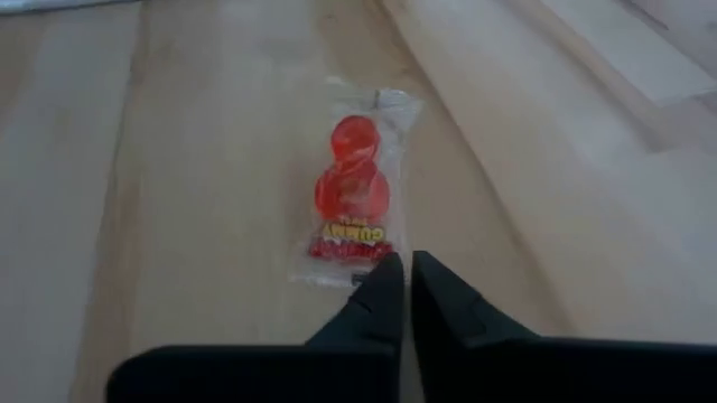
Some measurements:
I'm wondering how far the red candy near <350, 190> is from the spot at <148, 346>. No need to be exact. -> 75 mm
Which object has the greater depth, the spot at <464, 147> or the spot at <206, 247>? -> The spot at <464, 147>
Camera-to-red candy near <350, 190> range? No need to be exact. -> 125 mm
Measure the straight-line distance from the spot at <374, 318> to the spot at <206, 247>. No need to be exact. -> 75 mm
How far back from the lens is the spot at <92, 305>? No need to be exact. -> 108 mm
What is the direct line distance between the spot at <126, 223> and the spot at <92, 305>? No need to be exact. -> 29 mm
